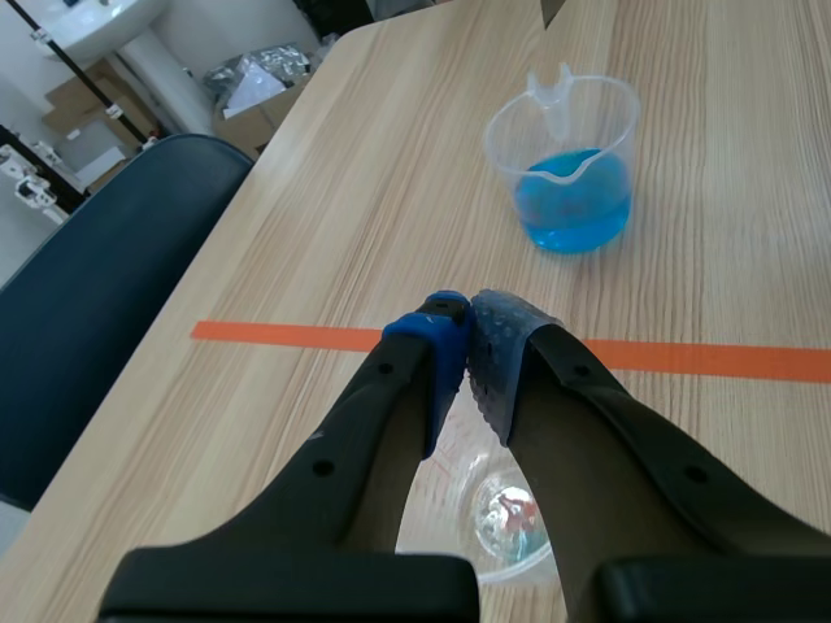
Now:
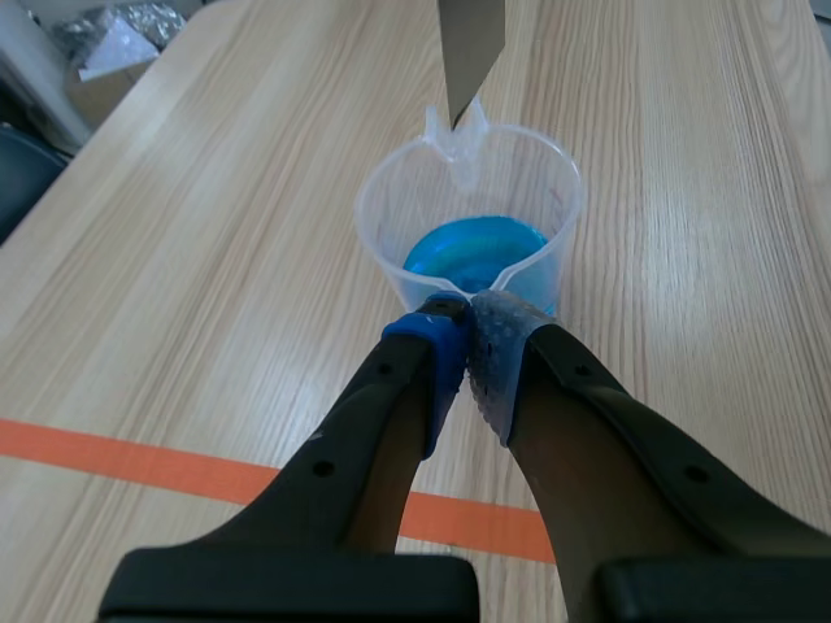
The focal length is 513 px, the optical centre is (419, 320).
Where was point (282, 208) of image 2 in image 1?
[418, 171]
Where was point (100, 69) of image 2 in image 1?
[239, 107]
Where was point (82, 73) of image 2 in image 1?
[225, 112]
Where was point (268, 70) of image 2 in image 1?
[397, 76]
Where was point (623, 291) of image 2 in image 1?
[687, 197]
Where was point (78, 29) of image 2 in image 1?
[222, 76]
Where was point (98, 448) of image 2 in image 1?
[305, 332]
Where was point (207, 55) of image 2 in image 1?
[348, 71]
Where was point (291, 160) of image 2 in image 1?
[422, 137]
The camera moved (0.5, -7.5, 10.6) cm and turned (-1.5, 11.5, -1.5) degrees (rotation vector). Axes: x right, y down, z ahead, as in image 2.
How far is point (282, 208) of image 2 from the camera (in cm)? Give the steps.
In image 1: (418, 171)
Lens distortion: small
Without the rotation = (418, 171) rotated by (1.5, -11.5, 1.5) degrees = (317, 152)
Disparity in y = 152 - 208 = -56 px
Pixels from centre = 152 - 320 = -168 px
Depth = (focal length * move down - pixels from centre * move ahead) / disparity = (513 * (-7.5) - (-168) * 10.6) / (-56) = (-3847.5 - (-1780.8)) / (-56) = -2066.7 / (-56) = 36.9 cm
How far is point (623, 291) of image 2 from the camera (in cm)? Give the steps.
In image 1: (687, 197)
Lens distortion: small
Without the rotation = (687, 197) rotated by (1.5, -11.5, 1.5) degrees = (571, 198)
Disparity in y = 198 - 291 = -93 px
Pixels from centre = 198 - 320 = -122 px
Depth = (focal length * move down - pixels from centre * move ahead) / disparity = (513 * (-7.5) - (-122) * 10.6) / (-93) = (-3847.5 - (-1293.2)) / (-93) = -2554.3 / (-93) = 27.5 cm
